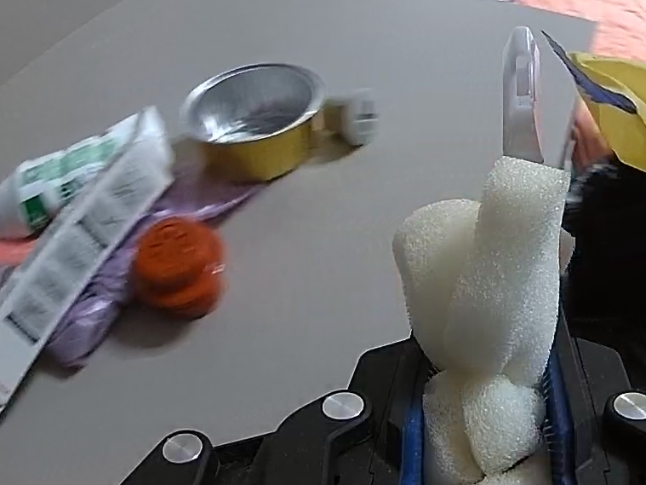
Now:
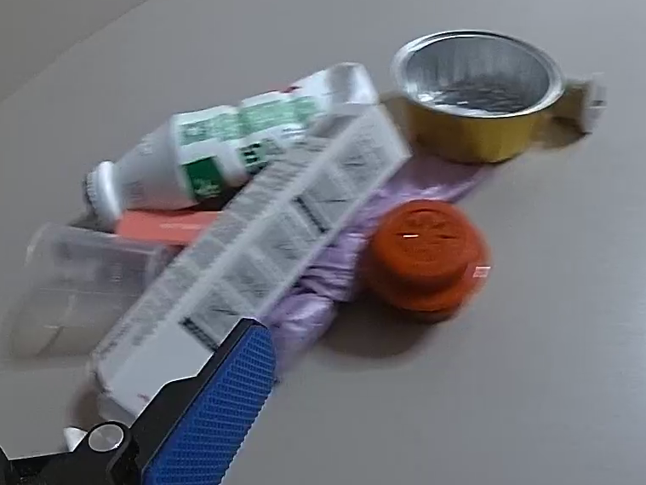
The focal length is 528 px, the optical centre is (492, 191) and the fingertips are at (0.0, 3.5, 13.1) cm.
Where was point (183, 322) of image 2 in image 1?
[6, 319]
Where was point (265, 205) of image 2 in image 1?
[58, 229]
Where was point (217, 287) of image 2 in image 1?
[27, 292]
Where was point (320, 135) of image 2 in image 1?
[104, 170]
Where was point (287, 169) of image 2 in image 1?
[79, 199]
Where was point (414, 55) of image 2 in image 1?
[206, 93]
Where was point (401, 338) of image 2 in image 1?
[167, 331]
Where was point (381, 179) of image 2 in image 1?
[149, 202]
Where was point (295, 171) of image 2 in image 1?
[81, 200]
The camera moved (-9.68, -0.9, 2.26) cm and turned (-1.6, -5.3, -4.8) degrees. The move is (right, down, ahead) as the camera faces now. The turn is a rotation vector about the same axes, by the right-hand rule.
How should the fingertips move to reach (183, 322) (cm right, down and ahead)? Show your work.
Match in image 1: (6, 319)
Lens distortion: too large to triangulate
Depth by eye: about 14.2 cm
Right of the camera: about -9.8 cm
Down from the camera: about 4.1 cm
Offset = (right, down, depth) - fingertips = (-9.8, 4.1, 14.2) - (0.0, 3.5, 13.1) = (-9.8, 0.6, 1.1) cm
Between the fingers? no
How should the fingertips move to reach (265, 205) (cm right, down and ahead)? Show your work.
Match in image 1: (58, 229)
Lens distortion: too large to triangulate
Depth by eye: about 16.6 cm
Right of the camera: about -7.7 cm
Down from the camera: about 0.5 cm
Offset = (right, down, depth) - fingertips = (-7.7, 0.5, 16.6) - (0.0, 3.5, 13.1) = (-7.7, -3.0, 3.5) cm
Between the fingers? no
